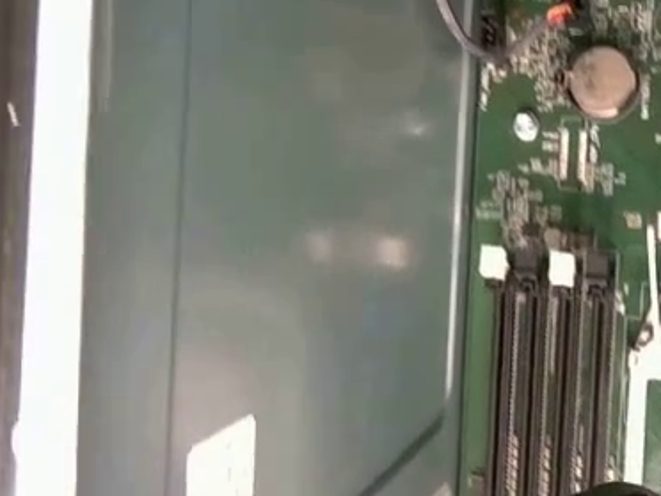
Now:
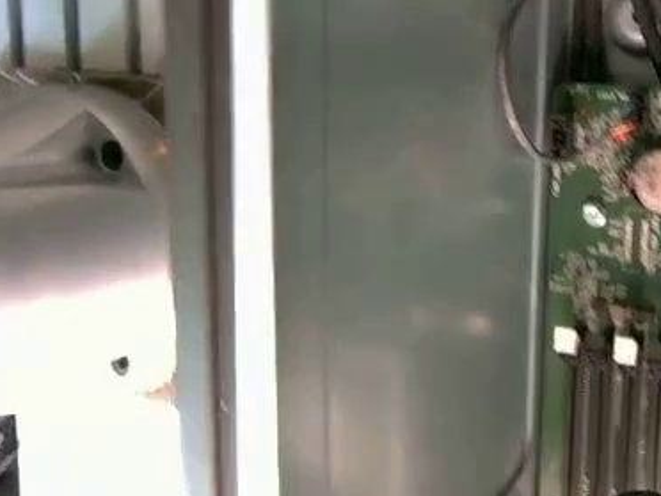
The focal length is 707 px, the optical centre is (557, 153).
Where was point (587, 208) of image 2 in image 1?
[518, 120]
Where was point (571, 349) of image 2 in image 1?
[499, 274]
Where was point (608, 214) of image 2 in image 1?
[542, 126]
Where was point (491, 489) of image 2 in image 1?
[403, 432]
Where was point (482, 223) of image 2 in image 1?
[398, 93]
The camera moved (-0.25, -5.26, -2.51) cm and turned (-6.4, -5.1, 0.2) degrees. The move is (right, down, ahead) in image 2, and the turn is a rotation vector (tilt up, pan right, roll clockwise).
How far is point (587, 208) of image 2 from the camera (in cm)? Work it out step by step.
In image 1: (518, 120)
Lens distortion: small
With the camera's turn undone = (518, 120) rotated by (6.4, 5.1, -0.2) degrees = (581, 40)
Parallax in y = 40 - 208 = -168 px
Pixels from centre = 40 - 153 = -113 px
Depth = (focal length · move down - pixels from centre · move ahead) / parallax = (707 · (-5.26) - (-113) · (-2.51)) / (-168) = (-3718.82 - 283.63) / (-168) = -4002.45 / (-168) = 23.8 cm
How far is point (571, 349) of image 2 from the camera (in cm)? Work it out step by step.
In image 1: (499, 274)
Lens distortion: small
With the camera's turn undone = (499, 274) rotated by (6.4, 5.1, -0.2) degrees = (563, 194)
Parallax in y = 194 - 349 = -155 px
Pixels from centre = 194 - 153 = 41 px
Depth = (focal length · move down - pixels from centre · move ahead) / parallax = (707 · (-5.26) - 41 · (-2.51)) / (-155) = (-3718.82 - (-102.91)) / (-155) = -3615.91 / (-155) = 23.3 cm
